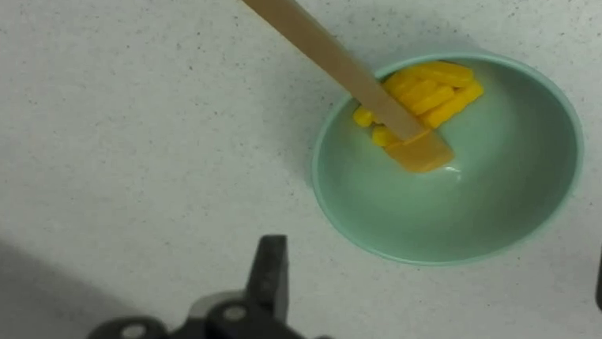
Checking: how far is the spatula near (302, 35) from my camera right now? No need to be exact.
Answer: 10in
the camera and the pale green bowl near (500, 209) more than 24in apart?
Answer: No
Along the viewing direction, how far away is the spot at pixel (298, 291)? No need to be exact.
Answer: 23in
What's the distance to the spot at pixel (371, 216) from the camera position? No need to be exact.
Answer: 17in
please estimate depth for the spot at pixel (354, 267)
No need to be exact.
Answer: 22in
